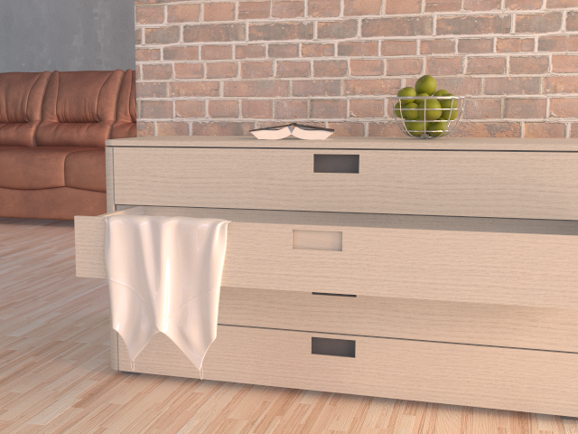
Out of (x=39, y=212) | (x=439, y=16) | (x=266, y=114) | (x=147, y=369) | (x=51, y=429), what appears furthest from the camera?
(x=39, y=212)

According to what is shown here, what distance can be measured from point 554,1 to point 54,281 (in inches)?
83.2

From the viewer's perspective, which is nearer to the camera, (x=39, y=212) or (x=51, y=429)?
(x=51, y=429)

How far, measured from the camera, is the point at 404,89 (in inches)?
78.2

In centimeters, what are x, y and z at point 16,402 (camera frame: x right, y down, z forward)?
(-64, 44, 185)

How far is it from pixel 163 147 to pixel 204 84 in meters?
0.49

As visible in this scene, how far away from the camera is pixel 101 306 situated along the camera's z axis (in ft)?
9.19

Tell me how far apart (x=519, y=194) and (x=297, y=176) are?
0.49 metres

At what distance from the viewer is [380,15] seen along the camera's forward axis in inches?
87.7

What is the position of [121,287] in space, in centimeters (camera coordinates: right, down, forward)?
(-37, 16, 176)

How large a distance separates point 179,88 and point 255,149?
0.60 m

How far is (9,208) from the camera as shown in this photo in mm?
4735

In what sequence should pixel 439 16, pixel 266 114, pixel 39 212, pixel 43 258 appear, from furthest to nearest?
1. pixel 39 212
2. pixel 43 258
3. pixel 266 114
4. pixel 439 16

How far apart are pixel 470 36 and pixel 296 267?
2.95ft

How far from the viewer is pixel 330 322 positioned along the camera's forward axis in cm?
189

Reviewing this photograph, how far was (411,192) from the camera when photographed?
1.81m

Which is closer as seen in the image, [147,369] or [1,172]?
[147,369]

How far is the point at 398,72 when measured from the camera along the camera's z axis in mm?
2235

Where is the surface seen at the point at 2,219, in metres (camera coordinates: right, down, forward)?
(-1.84, 0.01, 5.04)

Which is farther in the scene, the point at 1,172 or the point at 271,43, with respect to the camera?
the point at 1,172

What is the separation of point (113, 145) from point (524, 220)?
999 millimetres

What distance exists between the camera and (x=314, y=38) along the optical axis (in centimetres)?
228

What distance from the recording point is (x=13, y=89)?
214 inches
